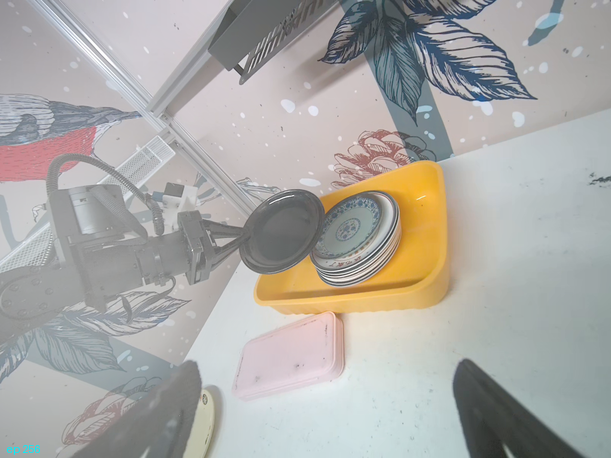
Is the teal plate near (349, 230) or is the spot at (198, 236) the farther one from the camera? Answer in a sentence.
The teal plate near (349, 230) is farther.
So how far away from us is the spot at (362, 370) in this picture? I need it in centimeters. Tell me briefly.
Somewhere near 34.2 centimetres.
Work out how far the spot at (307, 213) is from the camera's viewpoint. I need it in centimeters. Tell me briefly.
About 41.6 centimetres from the camera.
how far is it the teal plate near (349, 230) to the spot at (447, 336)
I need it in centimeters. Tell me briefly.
Around 22.7 centimetres.
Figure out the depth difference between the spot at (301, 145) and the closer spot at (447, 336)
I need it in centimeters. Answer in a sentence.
My estimate is 34.9 centimetres.
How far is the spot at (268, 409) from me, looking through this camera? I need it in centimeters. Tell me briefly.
Somewhere near 40.0 centimetres.
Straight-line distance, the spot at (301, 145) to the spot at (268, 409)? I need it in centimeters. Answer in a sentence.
My estimate is 52.1 centimetres.
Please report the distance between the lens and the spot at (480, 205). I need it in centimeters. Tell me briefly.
About 38.4 centimetres from the camera.
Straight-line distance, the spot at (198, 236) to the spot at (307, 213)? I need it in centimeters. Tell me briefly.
Looks like 16.2 centimetres.
